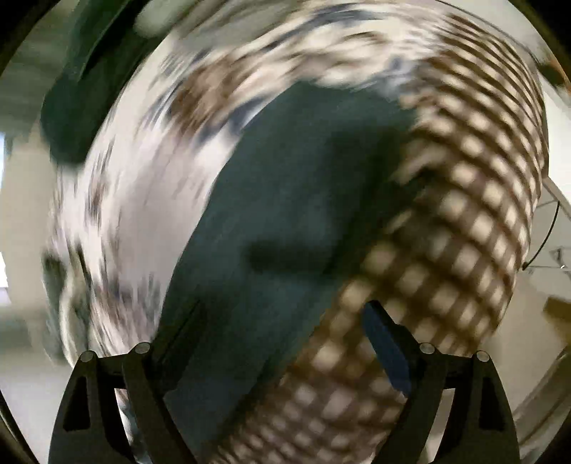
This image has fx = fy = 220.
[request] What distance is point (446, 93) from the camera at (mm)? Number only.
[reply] 59
